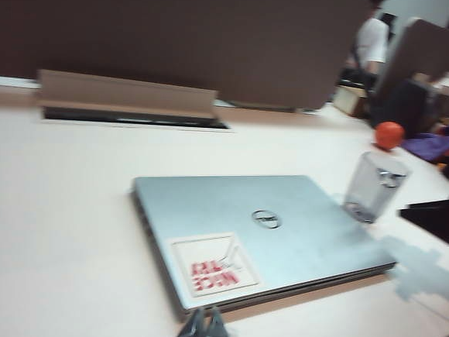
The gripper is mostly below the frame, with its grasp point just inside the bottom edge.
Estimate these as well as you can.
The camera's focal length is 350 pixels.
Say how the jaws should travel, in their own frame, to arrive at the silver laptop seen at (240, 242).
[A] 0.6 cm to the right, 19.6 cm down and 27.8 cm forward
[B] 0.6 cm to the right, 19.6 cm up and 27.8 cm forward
A
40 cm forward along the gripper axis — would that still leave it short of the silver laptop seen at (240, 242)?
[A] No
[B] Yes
A
